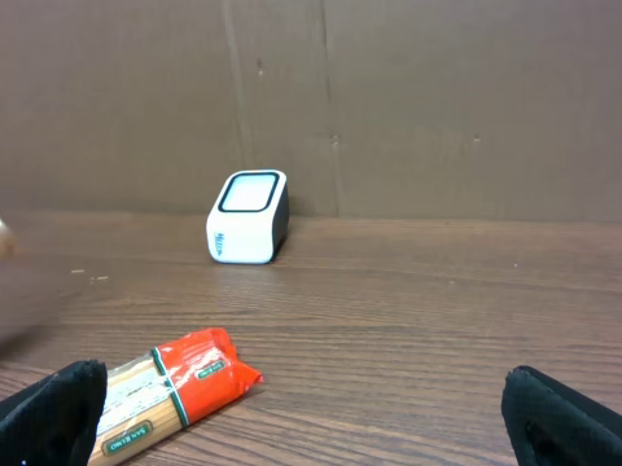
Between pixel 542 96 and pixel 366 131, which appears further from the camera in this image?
pixel 366 131

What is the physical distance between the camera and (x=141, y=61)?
25.82 inches

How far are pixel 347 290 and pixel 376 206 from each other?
0.683 feet

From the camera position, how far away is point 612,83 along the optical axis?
1.581 feet

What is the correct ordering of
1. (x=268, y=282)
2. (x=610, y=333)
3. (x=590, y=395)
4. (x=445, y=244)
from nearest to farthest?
(x=590, y=395) < (x=610, y=333) < (x=268, y=282) < (x=445, y=244)

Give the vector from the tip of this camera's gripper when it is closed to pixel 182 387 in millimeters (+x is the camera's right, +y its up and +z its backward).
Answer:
(-95, -82, -218)

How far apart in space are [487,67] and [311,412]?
44.6 centimetres

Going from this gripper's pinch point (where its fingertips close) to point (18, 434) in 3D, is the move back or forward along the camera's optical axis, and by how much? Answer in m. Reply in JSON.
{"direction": "back", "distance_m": 0.027}

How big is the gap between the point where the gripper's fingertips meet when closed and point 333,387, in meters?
0.264

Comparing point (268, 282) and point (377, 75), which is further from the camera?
point (377, 75)

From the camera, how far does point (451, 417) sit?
1.004 feet

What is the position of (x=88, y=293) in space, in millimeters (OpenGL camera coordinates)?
(-277, -75, -517)

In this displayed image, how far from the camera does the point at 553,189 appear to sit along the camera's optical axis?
0.551 meters

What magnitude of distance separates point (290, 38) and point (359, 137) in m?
0.165

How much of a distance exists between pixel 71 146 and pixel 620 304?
34.16 inches

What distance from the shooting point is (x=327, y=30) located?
0.551 m

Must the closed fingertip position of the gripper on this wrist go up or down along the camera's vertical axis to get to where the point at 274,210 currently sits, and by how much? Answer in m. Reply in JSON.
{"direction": "up", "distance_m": 0.063}

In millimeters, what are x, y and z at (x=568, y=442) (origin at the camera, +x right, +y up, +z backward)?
(45, -36, -73)

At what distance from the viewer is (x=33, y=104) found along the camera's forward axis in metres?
0.767

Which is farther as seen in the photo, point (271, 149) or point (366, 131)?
point (271, 149)

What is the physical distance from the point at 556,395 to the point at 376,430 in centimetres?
25.2

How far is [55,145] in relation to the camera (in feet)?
2.605

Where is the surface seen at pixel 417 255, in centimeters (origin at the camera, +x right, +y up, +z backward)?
(13.2, -2.8, -52.3)

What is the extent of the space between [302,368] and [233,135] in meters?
0.419

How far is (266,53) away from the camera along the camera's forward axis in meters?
0.590

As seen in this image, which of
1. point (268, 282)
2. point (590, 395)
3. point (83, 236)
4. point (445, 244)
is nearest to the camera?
point (590, 395)

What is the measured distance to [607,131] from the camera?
0.503 metres
